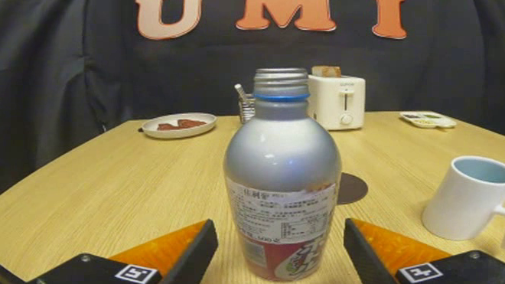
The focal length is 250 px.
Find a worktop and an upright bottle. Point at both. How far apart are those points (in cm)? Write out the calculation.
Worktop: at (114, 188), depth: about 30.8 cm
Upright bottle: at (281, 182), depth: about 12.2 cm
Gap across the image: about 24.4 cm
Depth gap = 30.8 - 12.2 = 18.6 cm
Total distance = sqrt(gap across the image^2 + depth gap^2) = sqrt(24.4^2 + 18.6^2) = 30.7 cm
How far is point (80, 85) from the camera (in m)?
0.725
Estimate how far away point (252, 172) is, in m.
0.125
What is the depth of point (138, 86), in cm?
79.5
